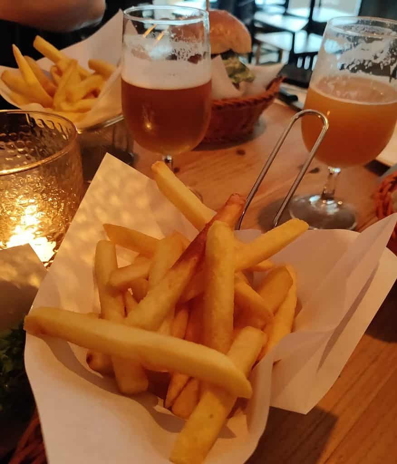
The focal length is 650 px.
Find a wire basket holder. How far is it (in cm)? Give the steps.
Location: (275, 155)
Edges: (239, 229), (318, 111)
Size in pixels = √((318 − 239)² + (229 − 111)²) = 142 px
Real size ≈ 10.0 cm
Distance = focal length × real size / size in pixels = 650 × 10.0 / 142 = 45.8 cm
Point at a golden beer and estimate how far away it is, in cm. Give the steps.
Location: (167, 116)
Edges: (122, 111), (209, 120)
Size in pixels = √((209 − 122)² + (120 − 111)²) = 87 px
Real size ≈ 6.9 cm
Distance = focal length × real size / size in pixels = 650 × 6.9 / 87 = 51.6 cm
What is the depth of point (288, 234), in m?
0.39
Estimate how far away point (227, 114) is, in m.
0.62
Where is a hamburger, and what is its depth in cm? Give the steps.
Location: (230, 45)
Edges: (218, 10), (243, 81)
Size in pixels = √((243 − 218)² + (81 − 10)²) = 75 px
Real size ≈ 8.4 cm
Distance = focal length × real size / size in pixels = 650 × 8.4 / 75 = 72.8 cm
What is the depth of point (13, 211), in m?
0.42
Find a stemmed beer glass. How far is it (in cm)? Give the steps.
Location: (166, 77)
Edges: (163, 6), (170, 163)
Size in pixels = √((170 − 163)² + (163 − 6)²) = 157 px
Real size ≈ 12.3 cm
Distance = focal length × real size / size in pixels = 650 × 12.3 / 157 = 50.9 cm
